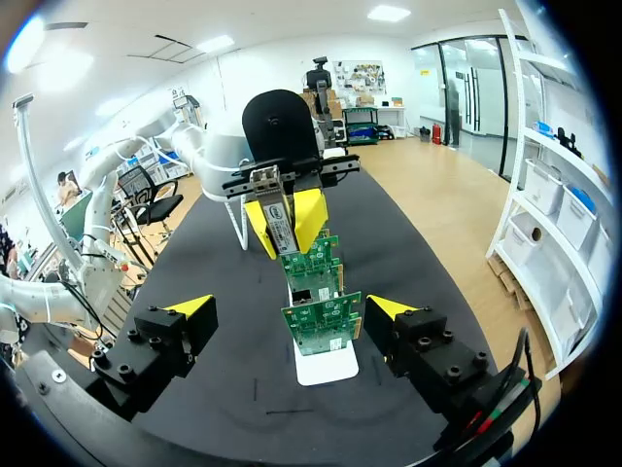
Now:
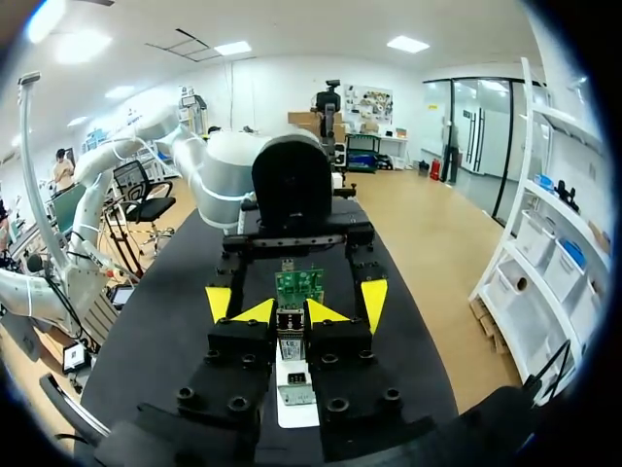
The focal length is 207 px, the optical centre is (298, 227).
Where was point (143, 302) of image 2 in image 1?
[160, 279]
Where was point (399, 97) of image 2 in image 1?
[390, 67]
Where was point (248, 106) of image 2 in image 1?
[240, 97]
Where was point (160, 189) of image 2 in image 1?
[167, 191]
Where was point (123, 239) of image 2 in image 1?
[137, 242]
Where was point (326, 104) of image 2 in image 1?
[317, 82]
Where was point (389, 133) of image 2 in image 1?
[385, 103]
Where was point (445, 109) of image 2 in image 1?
[437, 73]
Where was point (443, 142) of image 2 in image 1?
[440, 106]
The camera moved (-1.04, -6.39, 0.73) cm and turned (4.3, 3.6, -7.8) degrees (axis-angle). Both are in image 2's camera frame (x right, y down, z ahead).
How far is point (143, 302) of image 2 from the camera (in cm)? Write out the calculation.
In image 1: (160, 279)
Lens distortion: too large to triangulate
Depth ≈ 37.3 cm
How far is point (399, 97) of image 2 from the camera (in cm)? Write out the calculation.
In image 1: (390, 67)
Lens distortion: too large to triangulate
Depth ≈ 336.5 cm
